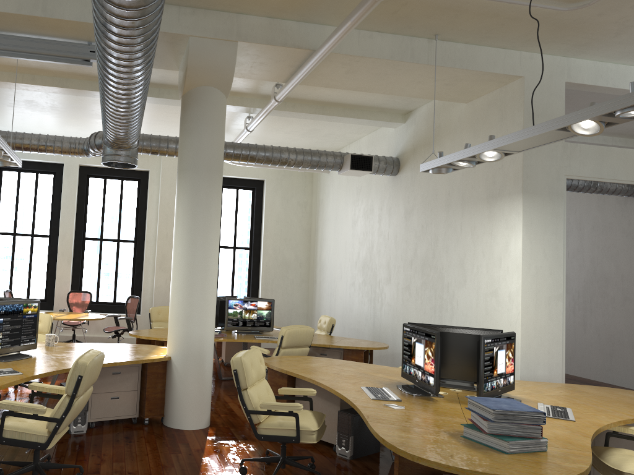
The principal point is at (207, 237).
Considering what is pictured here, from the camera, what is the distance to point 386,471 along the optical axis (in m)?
4.84

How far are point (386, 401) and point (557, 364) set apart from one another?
3269mm

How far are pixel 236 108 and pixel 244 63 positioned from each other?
89.3 inches

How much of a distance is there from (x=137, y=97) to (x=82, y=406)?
299 centimetres

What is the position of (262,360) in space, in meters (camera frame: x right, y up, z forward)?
(0.49, -1.10, 4.88)

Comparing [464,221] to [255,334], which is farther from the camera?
[255,334]

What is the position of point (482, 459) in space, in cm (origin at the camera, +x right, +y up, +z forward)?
(148, -119, 294)

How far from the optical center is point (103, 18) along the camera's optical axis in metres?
3.81

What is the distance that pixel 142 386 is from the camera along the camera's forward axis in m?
5.96

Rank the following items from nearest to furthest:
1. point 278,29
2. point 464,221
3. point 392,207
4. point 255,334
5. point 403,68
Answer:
point 278,29
point 403,68
point 464,221
point 255,334
point 392,207

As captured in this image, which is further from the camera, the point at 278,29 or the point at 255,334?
the point at 255,334

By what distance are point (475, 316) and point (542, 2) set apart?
369 centimetres

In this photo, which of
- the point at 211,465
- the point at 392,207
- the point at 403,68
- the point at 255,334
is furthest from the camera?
the point at 392,207

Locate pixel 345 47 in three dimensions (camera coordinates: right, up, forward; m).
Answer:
(1.52, 2.09, 6.03)

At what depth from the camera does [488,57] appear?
20.7 ft

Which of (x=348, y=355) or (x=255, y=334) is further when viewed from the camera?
(x=255, y=334)

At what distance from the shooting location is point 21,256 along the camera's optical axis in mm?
17697

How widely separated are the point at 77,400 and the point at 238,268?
1741 centimetres

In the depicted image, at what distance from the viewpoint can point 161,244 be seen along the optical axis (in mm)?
12262

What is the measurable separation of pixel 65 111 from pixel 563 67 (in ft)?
24.9

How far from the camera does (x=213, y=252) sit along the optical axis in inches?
236

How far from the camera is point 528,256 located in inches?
247

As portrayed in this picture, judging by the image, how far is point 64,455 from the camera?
15.8 feet
